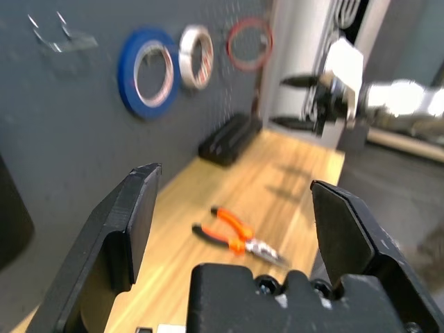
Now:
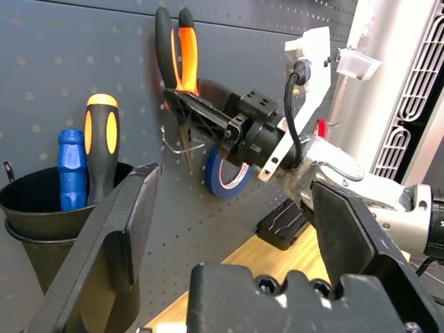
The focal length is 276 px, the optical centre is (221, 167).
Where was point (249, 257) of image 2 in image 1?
[192, 180]
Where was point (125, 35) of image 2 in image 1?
out of view
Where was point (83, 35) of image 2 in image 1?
out of view
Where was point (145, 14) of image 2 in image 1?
out of view
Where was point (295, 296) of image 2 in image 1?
on the gripper
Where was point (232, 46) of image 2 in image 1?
out of view
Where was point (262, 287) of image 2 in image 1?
on the gripper
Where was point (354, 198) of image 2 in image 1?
on the gripper
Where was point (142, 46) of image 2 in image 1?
out of view
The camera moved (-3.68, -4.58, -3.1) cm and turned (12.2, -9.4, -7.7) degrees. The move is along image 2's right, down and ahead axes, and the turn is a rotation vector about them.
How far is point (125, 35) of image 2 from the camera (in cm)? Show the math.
Match in image 1: out of view, so can't triangulate
Depth by eye ≈ 24.4 cm
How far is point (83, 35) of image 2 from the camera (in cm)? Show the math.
Match in image 1: out of view, so can't triangulate
Depth by eye ≈ 21.9 cm
